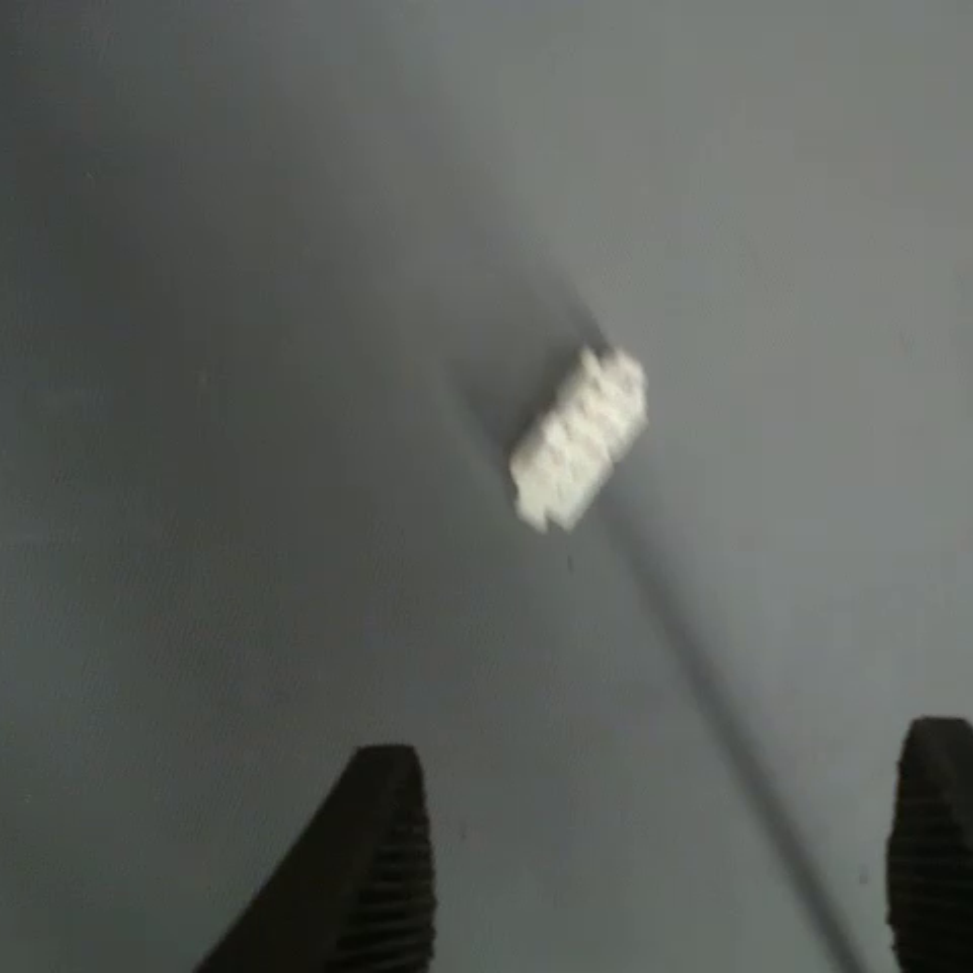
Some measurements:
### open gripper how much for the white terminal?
0.6 in

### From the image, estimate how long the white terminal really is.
1.3 in

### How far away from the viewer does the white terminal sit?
8.0 in

